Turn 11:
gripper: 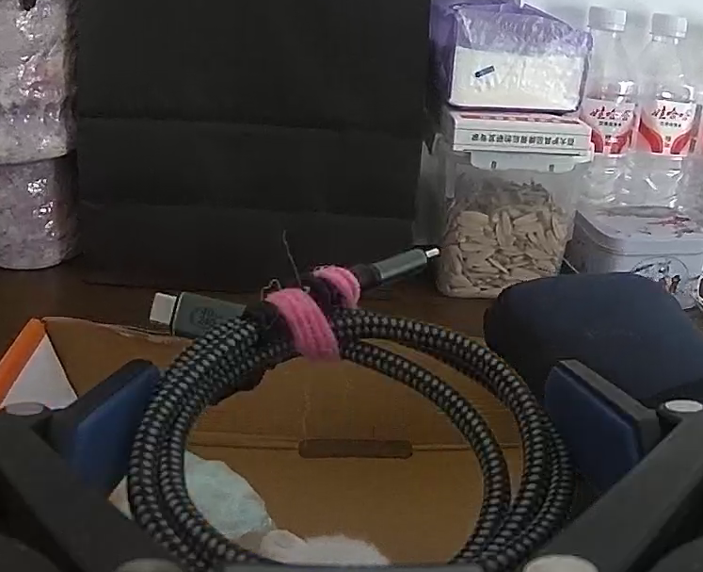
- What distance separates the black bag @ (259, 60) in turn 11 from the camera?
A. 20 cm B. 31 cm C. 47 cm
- C. 47 cm
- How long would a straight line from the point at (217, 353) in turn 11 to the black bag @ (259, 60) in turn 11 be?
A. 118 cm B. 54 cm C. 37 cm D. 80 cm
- C. 37 cm
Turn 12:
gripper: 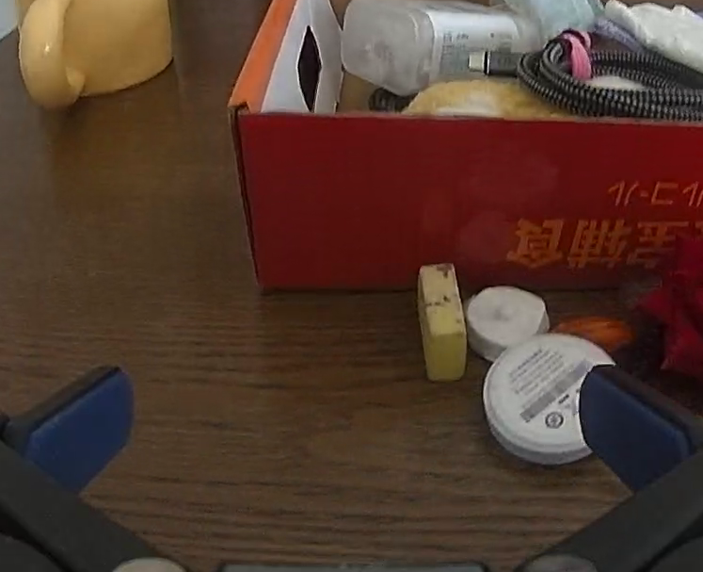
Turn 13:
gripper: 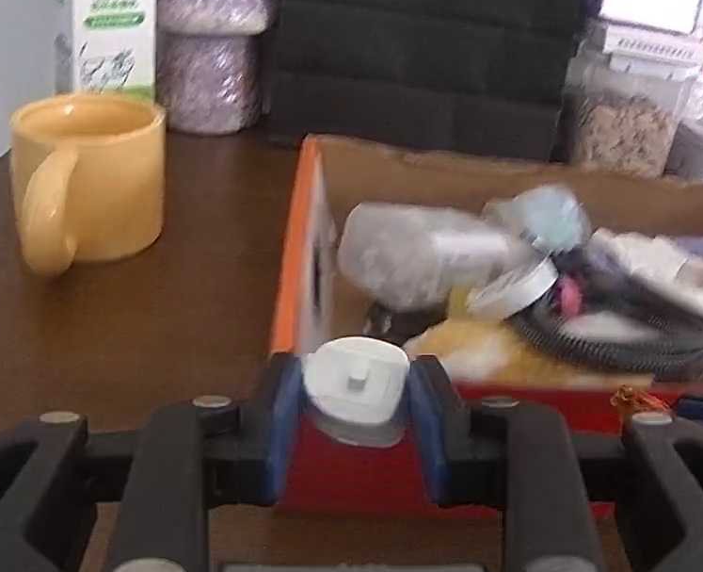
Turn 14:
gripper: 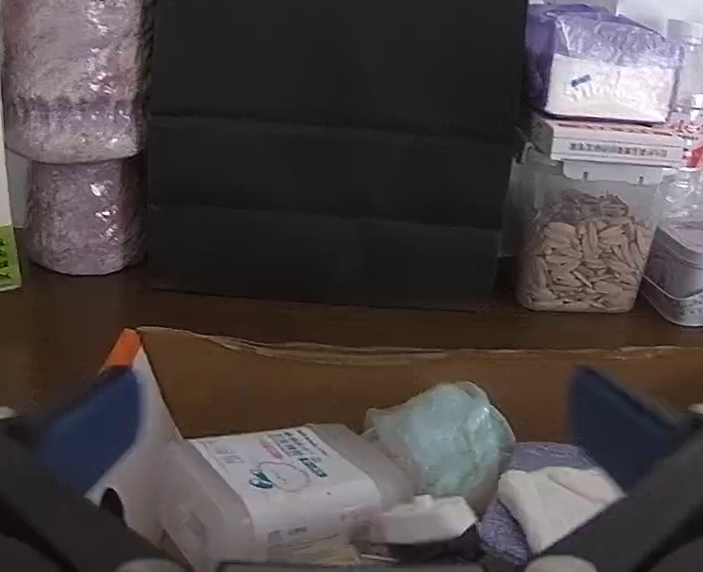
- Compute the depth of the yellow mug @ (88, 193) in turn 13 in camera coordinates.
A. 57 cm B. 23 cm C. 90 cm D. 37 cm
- D. 37 cm
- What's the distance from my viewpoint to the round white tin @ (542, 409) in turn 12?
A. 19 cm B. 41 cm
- A. 19 cm
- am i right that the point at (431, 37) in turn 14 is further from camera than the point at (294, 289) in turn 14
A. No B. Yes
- A. No
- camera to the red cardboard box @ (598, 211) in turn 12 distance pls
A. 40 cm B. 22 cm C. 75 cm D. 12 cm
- B. 22 cm
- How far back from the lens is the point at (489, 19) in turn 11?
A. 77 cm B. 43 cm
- B. 43 cm
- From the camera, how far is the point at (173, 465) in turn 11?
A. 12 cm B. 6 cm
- A. 12 cm
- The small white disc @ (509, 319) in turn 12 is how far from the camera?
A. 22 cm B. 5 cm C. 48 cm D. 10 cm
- A. 22 cm
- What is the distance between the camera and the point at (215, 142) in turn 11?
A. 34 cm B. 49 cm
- B. 49 cm
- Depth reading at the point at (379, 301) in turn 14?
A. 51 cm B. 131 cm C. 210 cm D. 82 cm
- A. 51 cm
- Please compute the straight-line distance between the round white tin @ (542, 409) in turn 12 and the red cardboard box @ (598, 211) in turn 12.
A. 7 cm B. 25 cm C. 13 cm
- A. 7 cm
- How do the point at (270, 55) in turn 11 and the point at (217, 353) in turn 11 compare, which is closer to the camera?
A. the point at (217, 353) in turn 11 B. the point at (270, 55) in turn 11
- A. the point at (217, 353) in turn 11
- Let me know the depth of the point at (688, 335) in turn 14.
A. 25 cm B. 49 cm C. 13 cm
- B. 49 cm
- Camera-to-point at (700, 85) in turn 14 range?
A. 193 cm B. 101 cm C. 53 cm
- C. 53 cm
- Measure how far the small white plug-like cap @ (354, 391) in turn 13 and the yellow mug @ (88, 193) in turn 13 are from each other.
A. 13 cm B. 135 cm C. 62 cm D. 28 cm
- D. 28 cm
